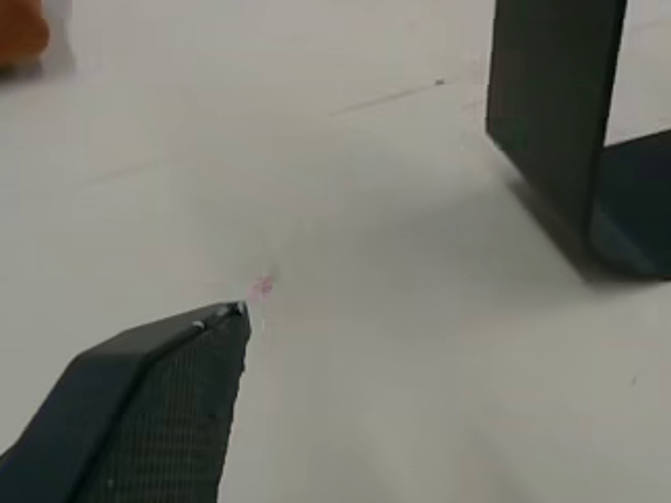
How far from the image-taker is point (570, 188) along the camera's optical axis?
164mm

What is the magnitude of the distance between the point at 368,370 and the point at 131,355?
0.106 metres

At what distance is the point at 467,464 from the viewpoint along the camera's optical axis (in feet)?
0.516

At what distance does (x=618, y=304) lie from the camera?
185mm

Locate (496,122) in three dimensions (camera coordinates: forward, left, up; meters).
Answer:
(0.187, -0.038, 0.030)

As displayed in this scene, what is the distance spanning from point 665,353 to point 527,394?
0.033m

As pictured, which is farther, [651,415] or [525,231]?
[525,231]

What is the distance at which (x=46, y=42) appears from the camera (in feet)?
0.992

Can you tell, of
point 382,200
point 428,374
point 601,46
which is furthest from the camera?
point 382,200

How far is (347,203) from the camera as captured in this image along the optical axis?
8.99 inches

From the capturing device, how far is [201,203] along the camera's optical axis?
23.8 centimetres

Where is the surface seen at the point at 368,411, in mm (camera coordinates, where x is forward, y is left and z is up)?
(171, -7, -34)

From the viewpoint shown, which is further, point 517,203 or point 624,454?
point 517,203

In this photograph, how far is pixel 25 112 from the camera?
0.968ft

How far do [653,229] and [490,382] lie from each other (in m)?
0.062

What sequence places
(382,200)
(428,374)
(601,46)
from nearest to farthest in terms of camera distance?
(601,46) → (428,374) → (382,200)

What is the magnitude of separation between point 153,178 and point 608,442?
0.511 feet

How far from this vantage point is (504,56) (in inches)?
6.93

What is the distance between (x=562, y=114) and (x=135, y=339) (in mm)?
104

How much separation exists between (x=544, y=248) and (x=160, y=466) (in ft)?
0.476

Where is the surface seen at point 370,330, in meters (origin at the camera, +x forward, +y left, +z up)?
(0.190, -0.008, -0.019)

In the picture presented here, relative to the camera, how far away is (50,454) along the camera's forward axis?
0.220 ft

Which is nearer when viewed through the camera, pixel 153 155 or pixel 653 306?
pixel 653 306
